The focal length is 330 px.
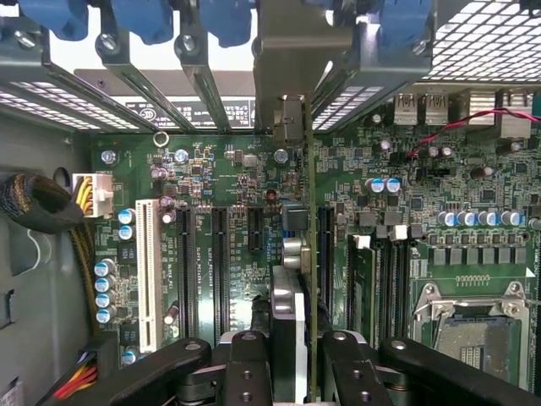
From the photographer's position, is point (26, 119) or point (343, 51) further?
point (26, 119)

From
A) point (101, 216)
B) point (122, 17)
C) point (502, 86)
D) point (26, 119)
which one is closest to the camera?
point (122, 17)

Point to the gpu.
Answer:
(289, 309)

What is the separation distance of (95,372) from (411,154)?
0.206 meters

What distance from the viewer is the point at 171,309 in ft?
0.640

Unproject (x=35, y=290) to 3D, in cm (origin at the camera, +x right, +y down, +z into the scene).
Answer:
(-10.9, 3.9, 15.3)

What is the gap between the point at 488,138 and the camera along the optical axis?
185 mm

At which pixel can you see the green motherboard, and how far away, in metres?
[229, 178], 0.196 metres

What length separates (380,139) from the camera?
0.652 ft

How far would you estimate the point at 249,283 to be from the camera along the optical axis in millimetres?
199

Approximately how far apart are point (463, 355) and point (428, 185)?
0.110 metres

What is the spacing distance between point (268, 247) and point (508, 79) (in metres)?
0.150

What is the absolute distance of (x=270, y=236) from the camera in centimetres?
19.9

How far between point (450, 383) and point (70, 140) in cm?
20.1

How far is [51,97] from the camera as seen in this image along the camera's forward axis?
0.380 feet

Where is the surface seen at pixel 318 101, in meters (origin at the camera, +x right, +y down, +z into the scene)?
(0.018, -0.040, 0.126)

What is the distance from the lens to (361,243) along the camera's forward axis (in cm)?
18.3

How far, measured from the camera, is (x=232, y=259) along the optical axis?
0.198 meters

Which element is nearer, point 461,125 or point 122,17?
point 122,17
